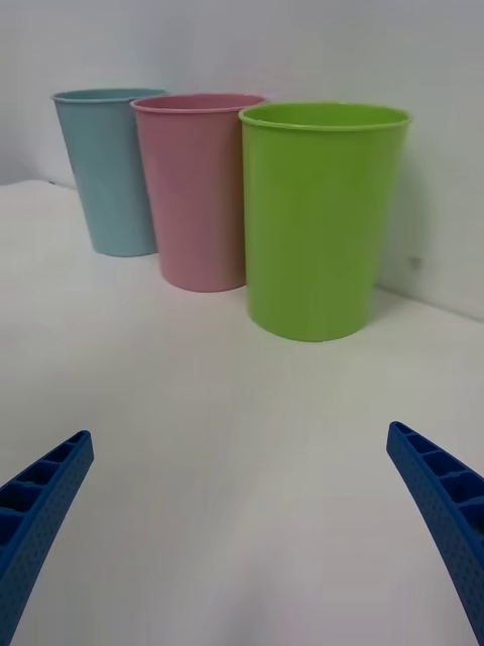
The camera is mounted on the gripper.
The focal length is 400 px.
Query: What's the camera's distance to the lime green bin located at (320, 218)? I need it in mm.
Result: ~363 mm
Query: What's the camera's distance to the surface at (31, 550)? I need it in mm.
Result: ~94 mm
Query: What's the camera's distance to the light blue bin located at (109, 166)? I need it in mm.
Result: ~542 mm
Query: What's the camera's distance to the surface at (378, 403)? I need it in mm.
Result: ~369 mm
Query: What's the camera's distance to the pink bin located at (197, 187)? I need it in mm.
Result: ~452 mm
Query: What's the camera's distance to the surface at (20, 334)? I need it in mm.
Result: ~464 mm
